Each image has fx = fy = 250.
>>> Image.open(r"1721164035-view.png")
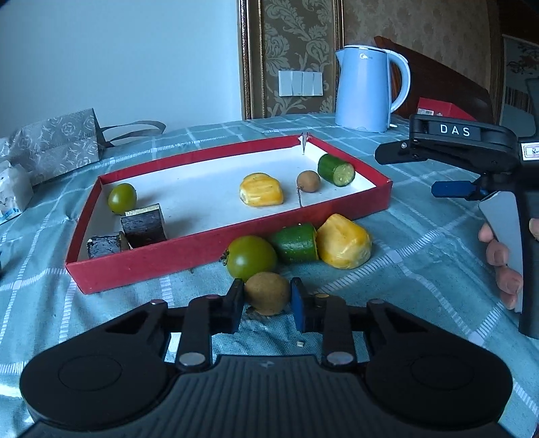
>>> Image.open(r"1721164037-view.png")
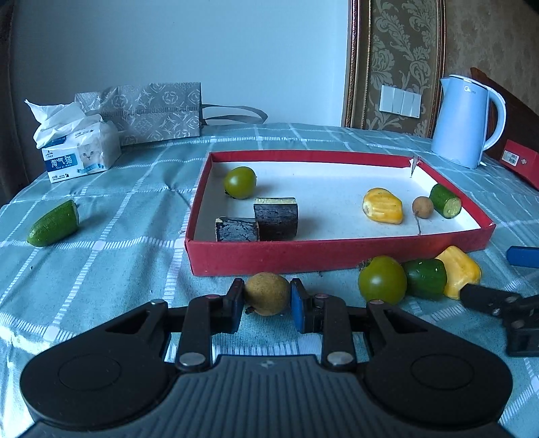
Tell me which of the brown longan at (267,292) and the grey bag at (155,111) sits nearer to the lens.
the brown longan
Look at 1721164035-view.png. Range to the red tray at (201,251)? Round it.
It's 18cm away.
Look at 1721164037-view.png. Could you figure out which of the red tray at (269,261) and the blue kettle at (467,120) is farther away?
The blue kettle, it's more distant.
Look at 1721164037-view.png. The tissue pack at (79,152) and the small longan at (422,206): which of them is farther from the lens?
The tissue pack sits farther back.
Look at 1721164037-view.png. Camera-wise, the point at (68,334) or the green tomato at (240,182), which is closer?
The point at (68,334) is closer.
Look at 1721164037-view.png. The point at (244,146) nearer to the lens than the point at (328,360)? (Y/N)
N.
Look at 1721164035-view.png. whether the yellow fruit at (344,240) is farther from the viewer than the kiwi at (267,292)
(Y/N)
Y.
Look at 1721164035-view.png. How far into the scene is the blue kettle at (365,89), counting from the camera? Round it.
Roughly 54cm.
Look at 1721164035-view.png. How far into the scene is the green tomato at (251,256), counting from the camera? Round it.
Roughly 16cm from the viewpoint.
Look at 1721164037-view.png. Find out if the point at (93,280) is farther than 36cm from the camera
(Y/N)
N.
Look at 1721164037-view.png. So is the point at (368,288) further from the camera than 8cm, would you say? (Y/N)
Y.
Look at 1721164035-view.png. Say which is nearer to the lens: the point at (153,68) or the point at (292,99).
The point at (153,68) is closer to the camera.
